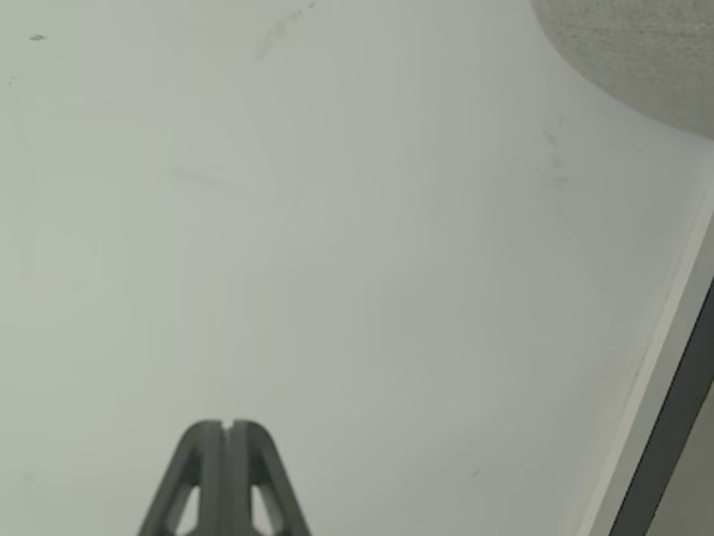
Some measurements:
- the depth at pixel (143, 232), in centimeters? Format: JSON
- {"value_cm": 54.4}
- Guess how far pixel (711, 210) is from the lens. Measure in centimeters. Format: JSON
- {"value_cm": 63.7}
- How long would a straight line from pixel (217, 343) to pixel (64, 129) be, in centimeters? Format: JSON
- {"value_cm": 20.0}
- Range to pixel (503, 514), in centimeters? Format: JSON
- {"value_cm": 69.0}
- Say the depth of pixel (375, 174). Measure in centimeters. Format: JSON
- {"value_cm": 57.2}
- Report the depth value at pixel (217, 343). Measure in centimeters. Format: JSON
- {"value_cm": 58.0}
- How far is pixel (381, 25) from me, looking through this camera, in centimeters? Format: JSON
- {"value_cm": 54.3}
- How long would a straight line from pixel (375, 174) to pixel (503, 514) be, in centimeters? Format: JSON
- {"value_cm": 35.3}
